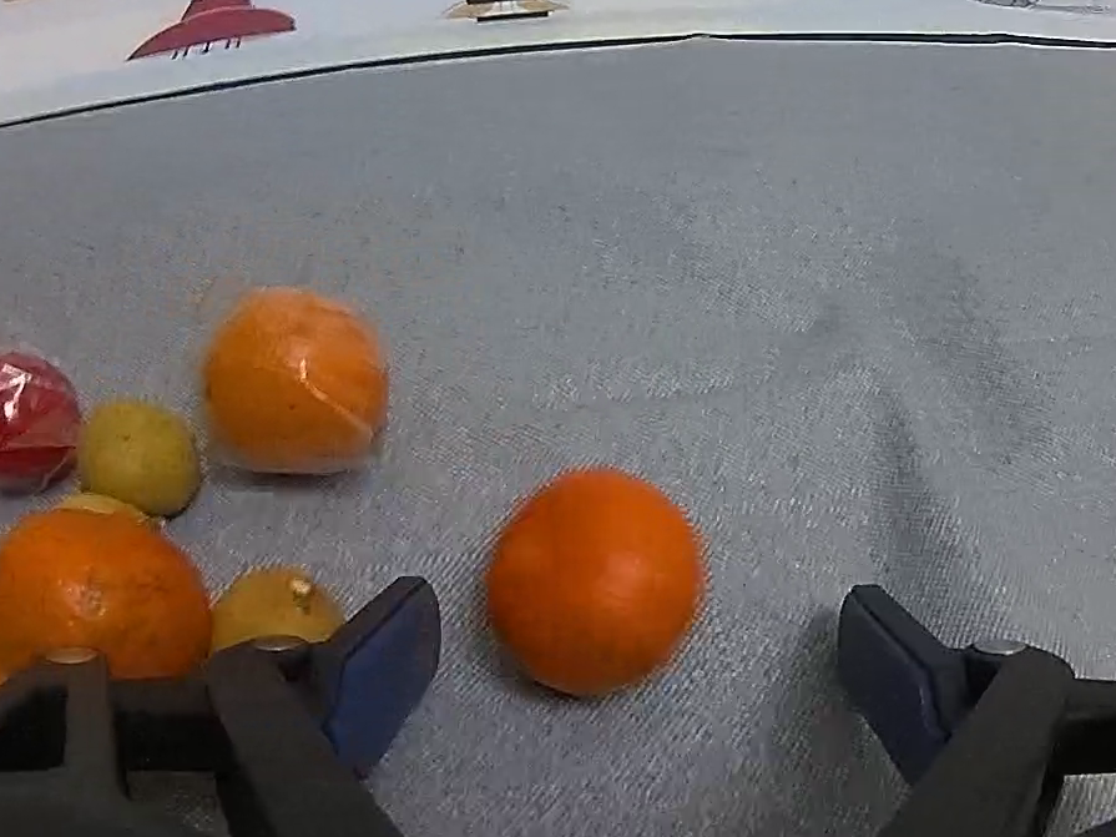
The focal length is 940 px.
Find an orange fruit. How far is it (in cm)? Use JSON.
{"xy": [592, 579], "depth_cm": 12.4}
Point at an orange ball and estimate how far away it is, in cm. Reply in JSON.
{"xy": [294, 376], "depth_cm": 16.7}
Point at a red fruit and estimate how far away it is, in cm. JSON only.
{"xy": [18, 416], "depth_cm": 16.5}
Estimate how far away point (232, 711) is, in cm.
7.7
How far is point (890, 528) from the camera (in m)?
0.172
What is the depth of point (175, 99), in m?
0.321
